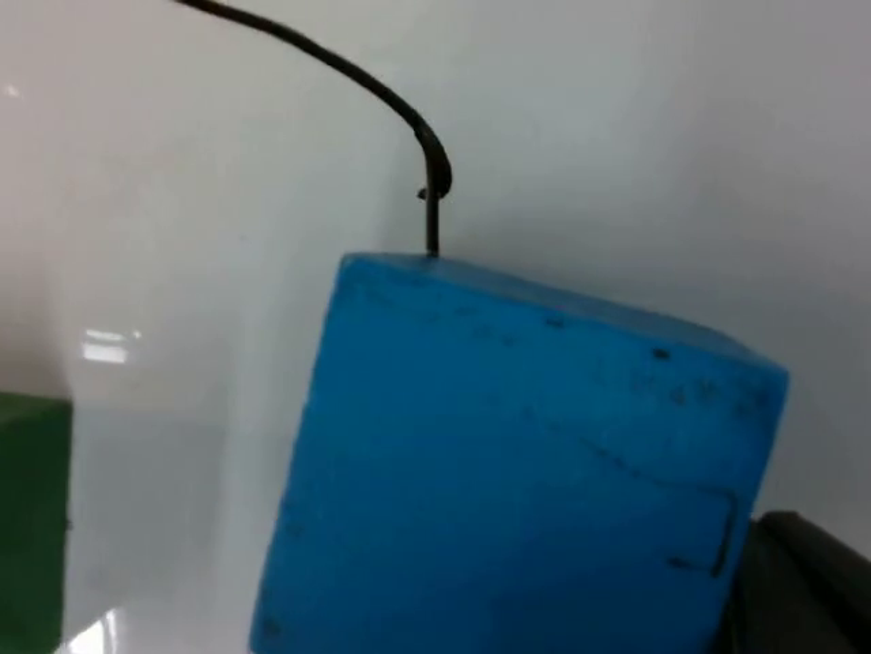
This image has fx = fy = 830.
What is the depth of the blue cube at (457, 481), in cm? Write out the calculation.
Physical size ~ 5.1 cm
Endpoints: (296, 442), (741, 552)
Apparent size = sqrt((741 - 296)**2 + (552 - 442)**2) = 458 px
Distance from the camera = focal length * physical size / apparent size = 830 * 5.1 / 458 = 9.2 cm
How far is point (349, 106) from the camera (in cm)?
14.2
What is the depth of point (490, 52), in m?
0.14
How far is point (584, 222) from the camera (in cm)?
13.7
